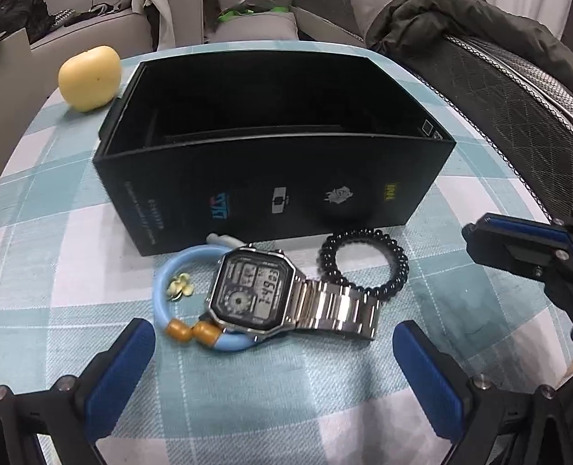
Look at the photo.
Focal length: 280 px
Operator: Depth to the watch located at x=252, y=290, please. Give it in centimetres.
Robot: ~12.2 cm
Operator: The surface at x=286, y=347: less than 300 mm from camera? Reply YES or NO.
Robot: YES
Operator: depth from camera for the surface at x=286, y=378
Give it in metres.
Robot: ~0.119 m
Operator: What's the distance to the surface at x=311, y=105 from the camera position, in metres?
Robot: ~0.218 m
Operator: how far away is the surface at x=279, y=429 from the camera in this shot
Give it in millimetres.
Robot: ~103 mm
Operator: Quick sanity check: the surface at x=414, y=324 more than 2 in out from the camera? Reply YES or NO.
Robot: YES
